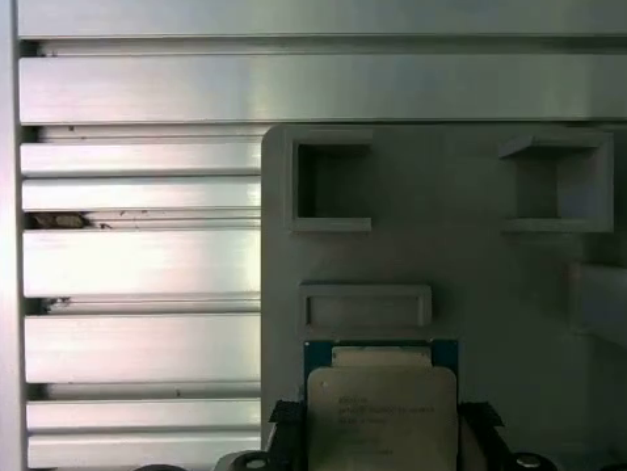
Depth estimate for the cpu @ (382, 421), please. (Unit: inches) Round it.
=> 6 inches
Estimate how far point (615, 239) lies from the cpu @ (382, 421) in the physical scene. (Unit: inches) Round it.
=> 6 inches
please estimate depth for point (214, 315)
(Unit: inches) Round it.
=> 10 inches
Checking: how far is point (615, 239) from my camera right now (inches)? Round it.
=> 9 inches
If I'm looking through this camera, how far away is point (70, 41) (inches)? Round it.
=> 10 inches
